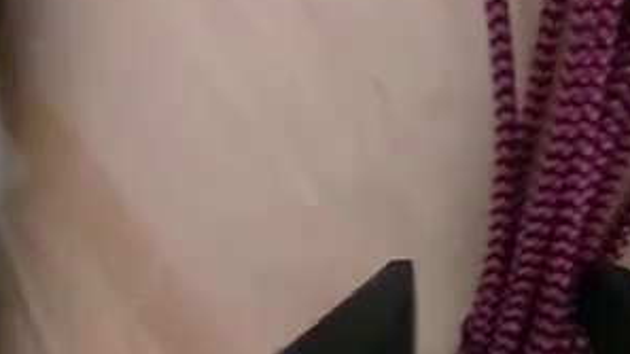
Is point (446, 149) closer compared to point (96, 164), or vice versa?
point (446, 149)

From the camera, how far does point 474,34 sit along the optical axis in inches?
3.66

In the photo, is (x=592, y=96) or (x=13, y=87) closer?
(x=592, y=96)

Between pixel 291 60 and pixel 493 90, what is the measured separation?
0.03 m

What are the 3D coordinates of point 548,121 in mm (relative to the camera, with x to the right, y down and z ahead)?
(32, -8, 90)

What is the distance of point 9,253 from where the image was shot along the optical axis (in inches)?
5.73

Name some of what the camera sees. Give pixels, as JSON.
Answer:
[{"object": "magenta cable", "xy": [592, 119]}]

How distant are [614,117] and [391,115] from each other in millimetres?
33

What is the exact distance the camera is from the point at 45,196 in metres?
0.14

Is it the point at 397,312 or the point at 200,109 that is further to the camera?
the point at 200,109

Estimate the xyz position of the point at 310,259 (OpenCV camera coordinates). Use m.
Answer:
(0.000, 0.014, 0.116)

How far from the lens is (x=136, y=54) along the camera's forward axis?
0.12 metres

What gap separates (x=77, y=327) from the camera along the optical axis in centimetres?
14.4

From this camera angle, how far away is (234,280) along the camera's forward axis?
12.5 centimetres

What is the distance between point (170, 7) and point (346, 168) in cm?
3.8

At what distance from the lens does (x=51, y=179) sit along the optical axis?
136 millimetres

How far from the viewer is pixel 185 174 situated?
0.12 meters

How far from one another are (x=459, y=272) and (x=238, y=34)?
0.164 ft
